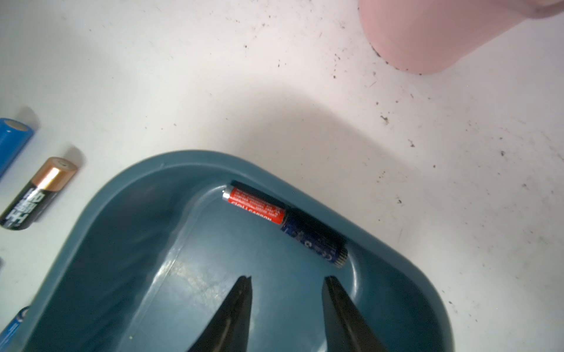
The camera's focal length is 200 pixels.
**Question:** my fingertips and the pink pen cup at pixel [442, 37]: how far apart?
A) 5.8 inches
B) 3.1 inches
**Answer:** A)

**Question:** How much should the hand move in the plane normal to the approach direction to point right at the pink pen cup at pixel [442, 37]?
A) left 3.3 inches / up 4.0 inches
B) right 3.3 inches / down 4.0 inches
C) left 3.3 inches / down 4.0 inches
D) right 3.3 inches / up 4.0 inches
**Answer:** D)

